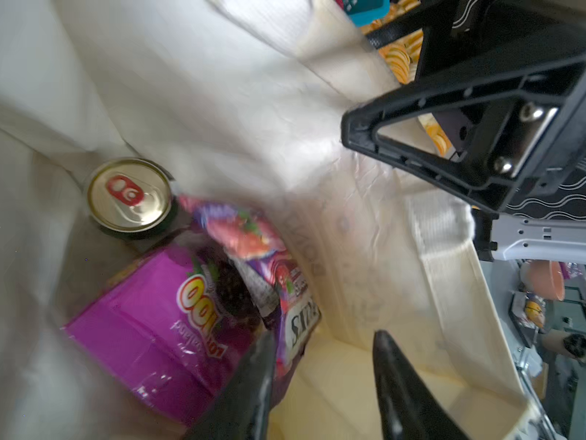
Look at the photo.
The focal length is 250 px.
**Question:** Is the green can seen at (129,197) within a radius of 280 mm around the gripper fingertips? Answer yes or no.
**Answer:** Yes.

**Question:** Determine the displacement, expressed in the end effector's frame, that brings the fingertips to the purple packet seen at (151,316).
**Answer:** Left by 117 mm, then down by 50 mm, then forward by 58 mm.

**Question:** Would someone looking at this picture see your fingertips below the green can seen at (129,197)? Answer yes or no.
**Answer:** Yes.

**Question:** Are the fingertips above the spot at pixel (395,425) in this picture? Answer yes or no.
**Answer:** Yes.

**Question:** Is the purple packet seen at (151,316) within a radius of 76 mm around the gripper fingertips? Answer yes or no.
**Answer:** No.

